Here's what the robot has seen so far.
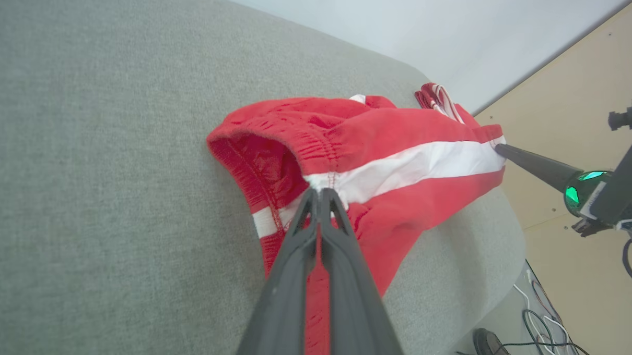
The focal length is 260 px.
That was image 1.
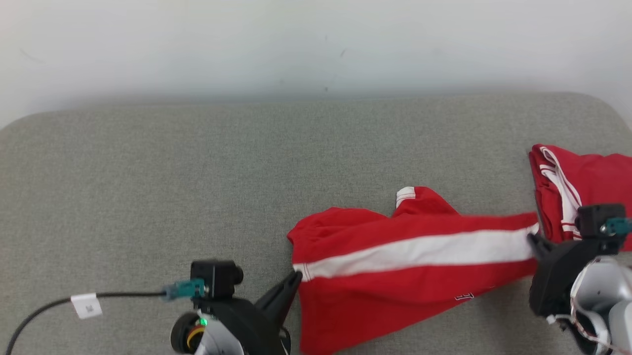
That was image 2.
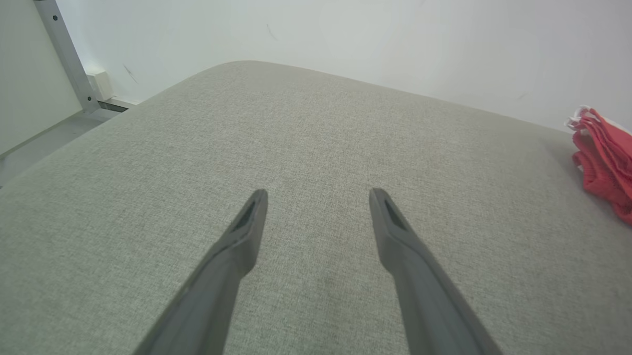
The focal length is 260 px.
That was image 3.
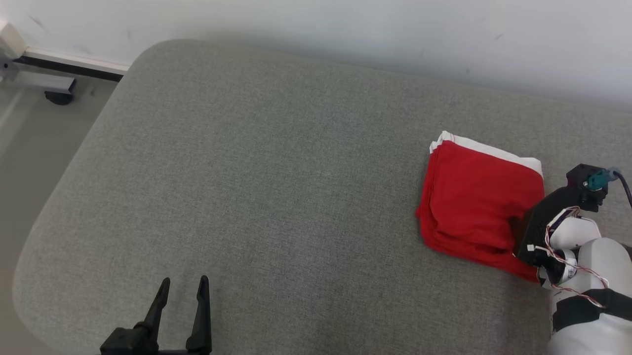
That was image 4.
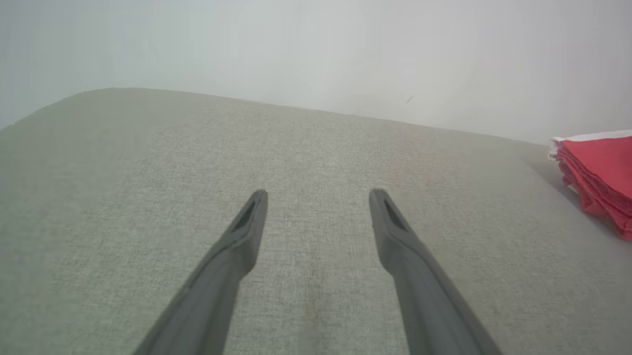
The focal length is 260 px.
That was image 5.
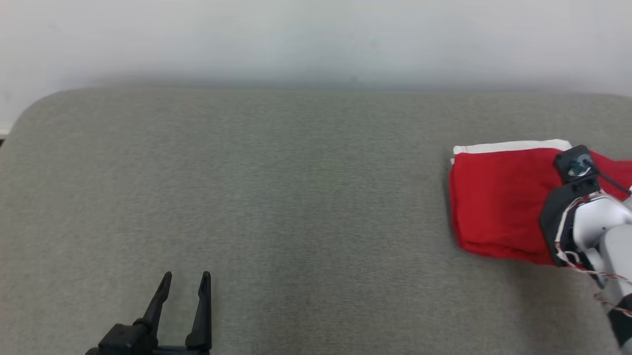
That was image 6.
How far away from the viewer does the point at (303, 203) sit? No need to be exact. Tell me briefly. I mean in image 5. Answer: I'd say 22 cm.
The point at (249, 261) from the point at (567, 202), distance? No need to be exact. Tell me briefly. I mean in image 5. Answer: Somewhere around 39 cm.
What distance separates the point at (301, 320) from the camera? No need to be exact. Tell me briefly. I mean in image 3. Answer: The camera is 15 cm from the point at (301, 320).
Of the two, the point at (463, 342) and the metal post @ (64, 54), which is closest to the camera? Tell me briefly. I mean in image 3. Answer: Going with the point at (463, 342).
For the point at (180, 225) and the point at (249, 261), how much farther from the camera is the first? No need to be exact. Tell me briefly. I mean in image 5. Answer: 10 cm.
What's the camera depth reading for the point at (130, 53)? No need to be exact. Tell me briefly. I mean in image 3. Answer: Maybe 74 cm.
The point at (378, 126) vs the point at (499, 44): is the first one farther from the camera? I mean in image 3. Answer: nope
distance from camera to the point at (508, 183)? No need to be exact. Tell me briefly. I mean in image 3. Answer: Depth: 25 cm.
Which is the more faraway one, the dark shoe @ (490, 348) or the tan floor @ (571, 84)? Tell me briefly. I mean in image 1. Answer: The more distant is the tan floor.
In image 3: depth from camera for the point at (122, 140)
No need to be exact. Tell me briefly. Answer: It's 26 cm away.
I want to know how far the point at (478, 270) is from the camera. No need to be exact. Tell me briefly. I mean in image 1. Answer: That's 35 cm.
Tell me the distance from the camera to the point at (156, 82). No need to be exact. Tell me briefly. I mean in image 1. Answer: Estimated at 20 cm.
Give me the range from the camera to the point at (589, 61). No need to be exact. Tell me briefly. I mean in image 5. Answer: Looks like 56 cm.
